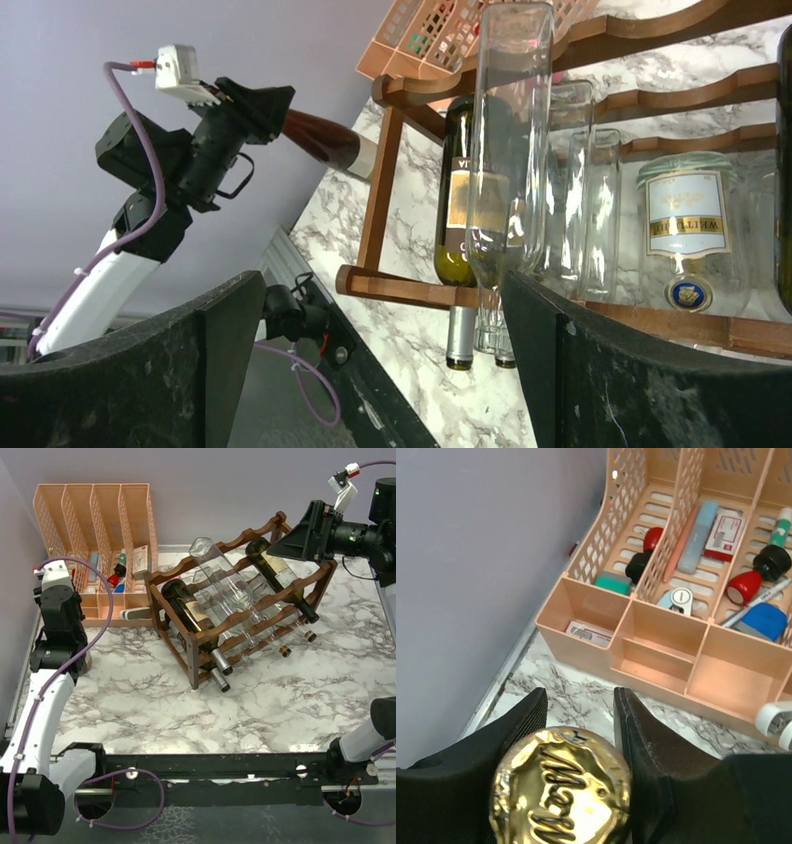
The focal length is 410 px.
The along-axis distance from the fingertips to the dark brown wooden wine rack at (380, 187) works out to 22.0 centimeters.
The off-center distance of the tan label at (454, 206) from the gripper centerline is 6.5 centimeters right.
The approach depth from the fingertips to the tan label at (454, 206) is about 20.5 centimeters.
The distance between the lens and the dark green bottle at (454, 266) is 41.5 centimeters.
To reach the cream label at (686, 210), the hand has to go right.
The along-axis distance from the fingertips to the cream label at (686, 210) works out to 17.0 centimeters.
